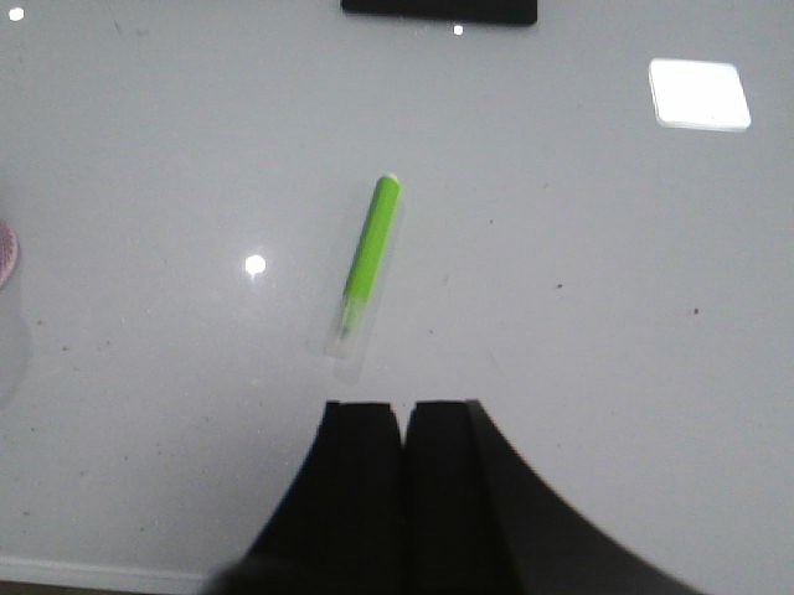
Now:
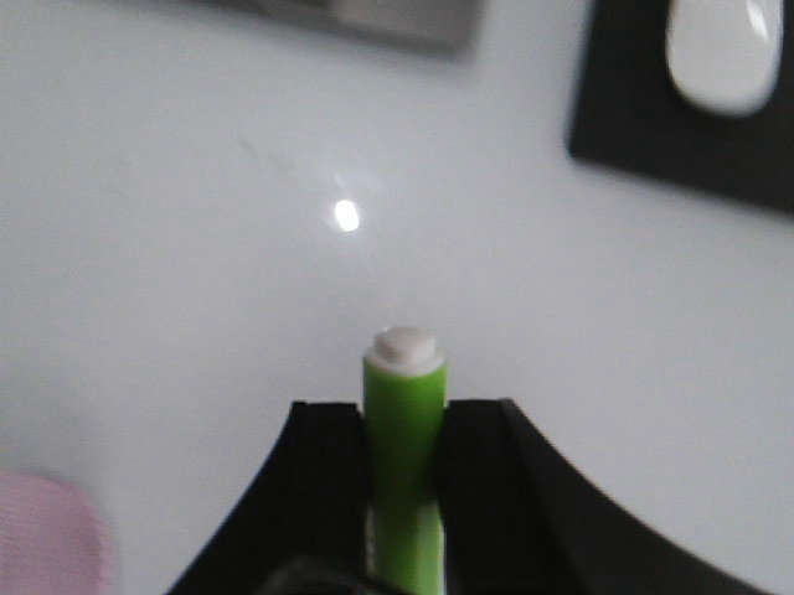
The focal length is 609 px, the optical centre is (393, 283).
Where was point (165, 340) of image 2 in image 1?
[38, 120]
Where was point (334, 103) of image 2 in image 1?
out of view
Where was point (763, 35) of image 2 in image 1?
out of view
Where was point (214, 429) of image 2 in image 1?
[81, 163]
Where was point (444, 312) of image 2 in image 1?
[245, 80]
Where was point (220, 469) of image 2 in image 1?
[89, 183]
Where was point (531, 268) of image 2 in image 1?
[305, 48]
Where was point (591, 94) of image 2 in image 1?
out of view
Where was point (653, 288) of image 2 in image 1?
[387, 48]
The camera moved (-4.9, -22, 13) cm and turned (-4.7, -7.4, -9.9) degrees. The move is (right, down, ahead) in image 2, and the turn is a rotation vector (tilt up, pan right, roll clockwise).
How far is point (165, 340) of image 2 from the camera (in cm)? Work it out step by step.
Match in image 1: (38, 120)
Lens distortion: small
Corrected for the turn = (38, 120) rotated by (4.7, 7.4, 9.9) degrees = (163, 26)
Disparity in y = 26 - 340 = -314 px
Pixels from centre = 26 - 283 = -257 px
Depth = (focal length × move down - pixels from centre × move ahead) / disparity = (609 × (-22) - (-257) × 13) / (-314) = (-13398 - (-3341)) / (-314) = -10057 / (-314) = 32.0 cm
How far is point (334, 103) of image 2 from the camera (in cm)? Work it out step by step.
Match in image 1: out of view, so can't triangulate
Depth by eye ≈ 38.8 cm
